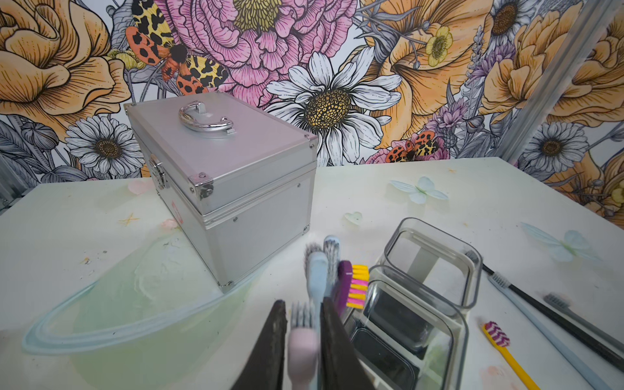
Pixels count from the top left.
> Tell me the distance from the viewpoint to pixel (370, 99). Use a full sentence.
Relative to the camera, pixel (370, 99) sits at a depth of 19.1 inches.
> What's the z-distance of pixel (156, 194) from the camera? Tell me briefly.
The image puts pixel (156, 194) at a depth of 16.5 inches.
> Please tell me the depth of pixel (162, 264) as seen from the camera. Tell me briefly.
The camera depth at pixel (162, 264) is 12.1 inches.
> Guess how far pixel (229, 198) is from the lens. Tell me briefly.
The camera depth at pixel (229, 198) is 8.5 inches.
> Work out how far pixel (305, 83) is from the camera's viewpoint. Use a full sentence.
The estimated depth of pixel (305, 83) from the camera is 17.2 inches.
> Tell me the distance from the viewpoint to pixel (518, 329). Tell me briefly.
The distance between the lens and pixel (518, 329) is 10.6 inches.
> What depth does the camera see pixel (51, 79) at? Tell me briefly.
From the lens, pixel (51, 79) is about 13.9 inches away.
